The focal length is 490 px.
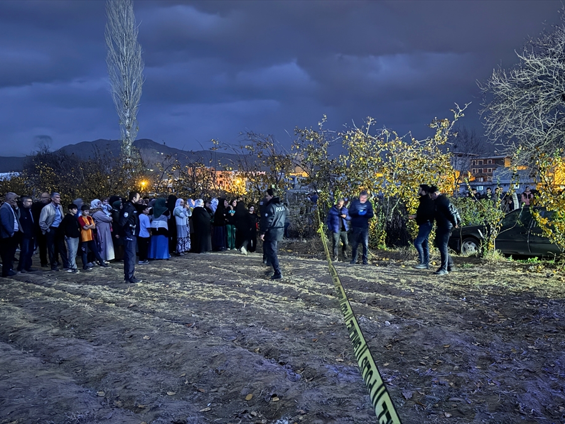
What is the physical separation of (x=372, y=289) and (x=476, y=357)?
3251 millimetres

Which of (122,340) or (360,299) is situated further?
(360,299)

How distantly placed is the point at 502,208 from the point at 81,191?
1635 cm

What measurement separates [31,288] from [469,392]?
7.97 m

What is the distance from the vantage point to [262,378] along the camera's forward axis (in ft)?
14.3

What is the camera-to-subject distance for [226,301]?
7.46 m

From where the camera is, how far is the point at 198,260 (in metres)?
12.6

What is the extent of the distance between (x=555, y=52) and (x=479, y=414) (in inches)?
615

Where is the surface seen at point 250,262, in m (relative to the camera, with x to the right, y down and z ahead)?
(-0.78, 1.22, 11.94)

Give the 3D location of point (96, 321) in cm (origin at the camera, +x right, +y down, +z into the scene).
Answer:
(-242, 142, 652)

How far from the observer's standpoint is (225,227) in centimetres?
1533

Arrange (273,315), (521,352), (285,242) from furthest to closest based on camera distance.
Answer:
(285,242)
(273,315)
(521,352)

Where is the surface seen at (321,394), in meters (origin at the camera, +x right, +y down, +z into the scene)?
(0.32, 1.50, 4.00)

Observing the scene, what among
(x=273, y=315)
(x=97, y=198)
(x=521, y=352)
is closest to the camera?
(x=521, y=352)

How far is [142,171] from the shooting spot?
22.7 meters

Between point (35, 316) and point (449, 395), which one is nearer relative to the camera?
point (449, 395)

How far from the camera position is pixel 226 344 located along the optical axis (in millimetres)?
5295

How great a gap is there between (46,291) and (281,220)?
168 inches

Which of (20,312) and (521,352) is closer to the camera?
(521,352)

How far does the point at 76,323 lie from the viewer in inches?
256

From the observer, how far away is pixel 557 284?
7.70m

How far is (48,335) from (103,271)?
5183 millimetres

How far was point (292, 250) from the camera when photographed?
46.5 feet
